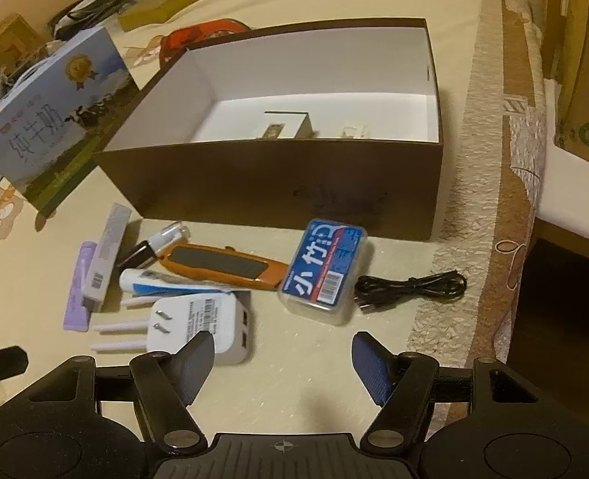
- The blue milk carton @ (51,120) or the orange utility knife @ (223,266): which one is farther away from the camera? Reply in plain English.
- The blue milk carton, it's more distant.
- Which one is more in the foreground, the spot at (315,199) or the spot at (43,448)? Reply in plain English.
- Going with the spot at (43,448).
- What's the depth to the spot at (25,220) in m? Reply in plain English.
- Approximately 0.518 m.
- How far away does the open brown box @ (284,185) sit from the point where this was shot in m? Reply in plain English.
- I'd estimate 0.298 m.
